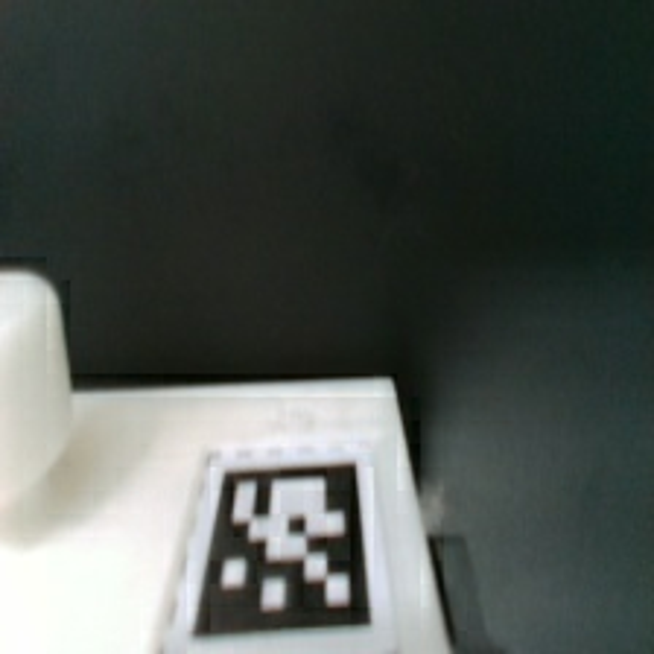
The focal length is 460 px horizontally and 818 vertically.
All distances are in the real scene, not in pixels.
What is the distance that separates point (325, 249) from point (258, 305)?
0.016 m

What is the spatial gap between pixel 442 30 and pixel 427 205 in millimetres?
19

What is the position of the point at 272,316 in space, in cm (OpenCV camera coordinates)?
(-1.3, -0.1, 9.8)

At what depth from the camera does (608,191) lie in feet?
0.308

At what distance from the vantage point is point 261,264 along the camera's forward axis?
0.316ft

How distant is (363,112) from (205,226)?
0.035m

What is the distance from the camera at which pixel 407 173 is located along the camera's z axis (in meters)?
0.093

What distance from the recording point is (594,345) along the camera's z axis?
0.100 metres

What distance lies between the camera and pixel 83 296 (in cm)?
9.8

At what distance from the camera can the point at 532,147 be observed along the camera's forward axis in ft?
0.302

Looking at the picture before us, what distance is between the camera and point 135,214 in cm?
9.4

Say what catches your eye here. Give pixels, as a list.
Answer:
- tag [293,544]

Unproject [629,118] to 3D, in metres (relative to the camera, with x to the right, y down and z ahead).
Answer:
(0.059, -0.023, 0.091)

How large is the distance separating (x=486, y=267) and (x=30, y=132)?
0.093 metres

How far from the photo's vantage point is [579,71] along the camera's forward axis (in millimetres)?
89
